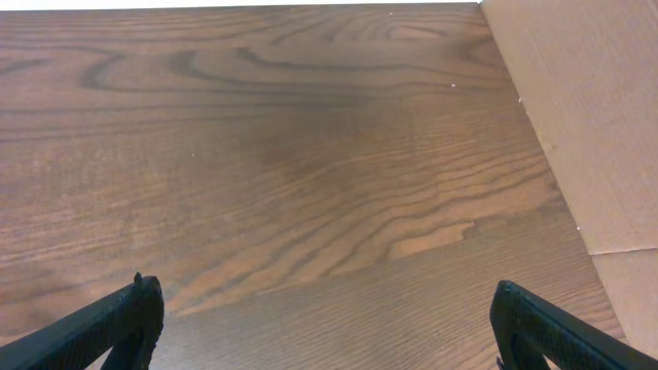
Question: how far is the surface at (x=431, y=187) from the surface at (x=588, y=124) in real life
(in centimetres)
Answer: 22.1 centimetres

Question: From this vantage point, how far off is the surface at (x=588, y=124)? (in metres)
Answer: 0.423 metres

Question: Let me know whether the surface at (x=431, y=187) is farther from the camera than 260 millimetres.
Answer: yes

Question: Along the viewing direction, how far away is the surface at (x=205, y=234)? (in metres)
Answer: 0.334 metres

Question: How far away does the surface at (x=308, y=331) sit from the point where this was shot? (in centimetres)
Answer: 33.0 centimetres

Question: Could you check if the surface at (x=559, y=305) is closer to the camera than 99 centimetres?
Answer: yes

